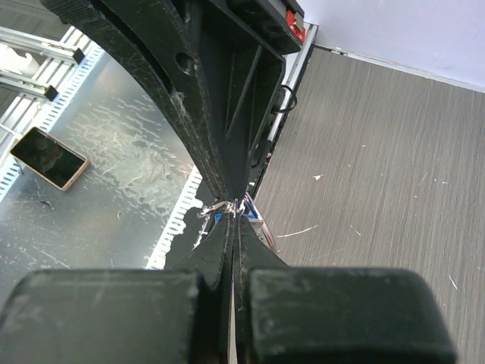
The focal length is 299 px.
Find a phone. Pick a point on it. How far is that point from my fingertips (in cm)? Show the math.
Where the fingertips would meet: at (233, 221), depth ≈ 14.9 cm
Phone: at (49, 158), depth ≈ 61.1 cm
Forward = object depth - fingertip depth = 61.1 - 14.9 = 46.2 cm
Right of the fingertips ≈ -38.9 cm
Down from the fingertips ≈ -7.3 cm
Total distance = √(forward² + right² + down²) = √(46.2² + (-38.9)² + (-7.3)²) = 60.8 cm
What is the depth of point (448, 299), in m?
0.50
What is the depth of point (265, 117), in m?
0.17
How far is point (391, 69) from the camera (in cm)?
67.8
